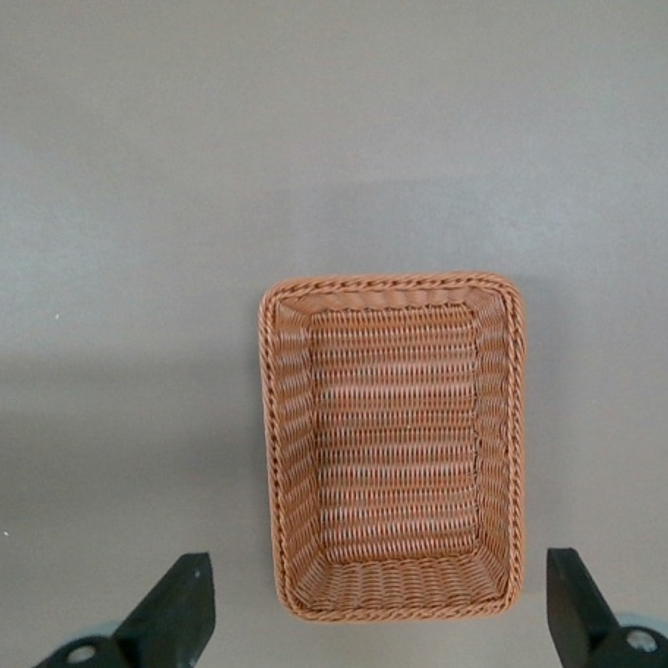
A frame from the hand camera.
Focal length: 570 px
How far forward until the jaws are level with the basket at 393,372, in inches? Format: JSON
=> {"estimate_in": 16}
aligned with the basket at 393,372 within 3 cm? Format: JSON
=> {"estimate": true}
